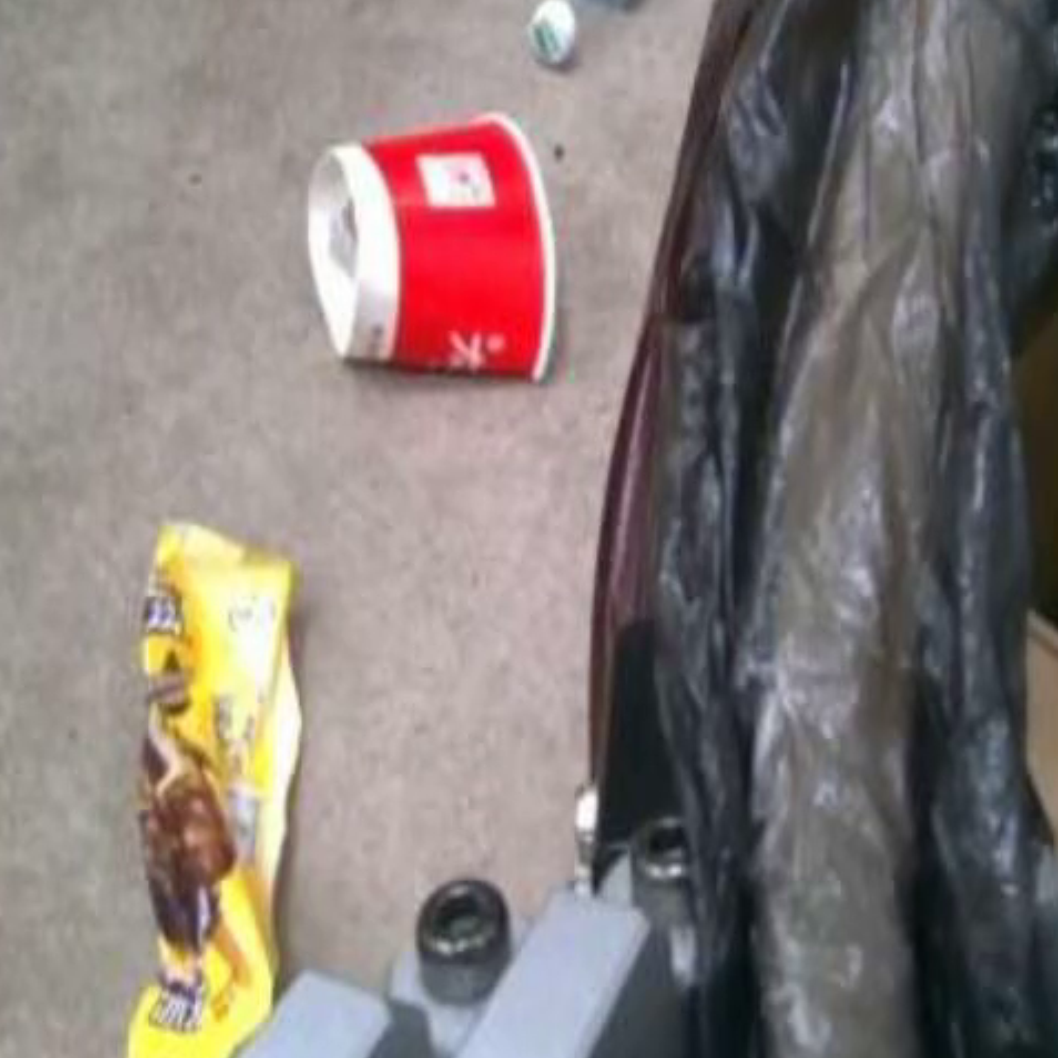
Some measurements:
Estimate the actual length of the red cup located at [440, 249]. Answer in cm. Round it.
14

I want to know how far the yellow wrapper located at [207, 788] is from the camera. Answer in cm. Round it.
45

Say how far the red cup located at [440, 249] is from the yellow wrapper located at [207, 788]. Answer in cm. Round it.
24

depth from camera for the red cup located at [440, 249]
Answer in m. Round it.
0.58

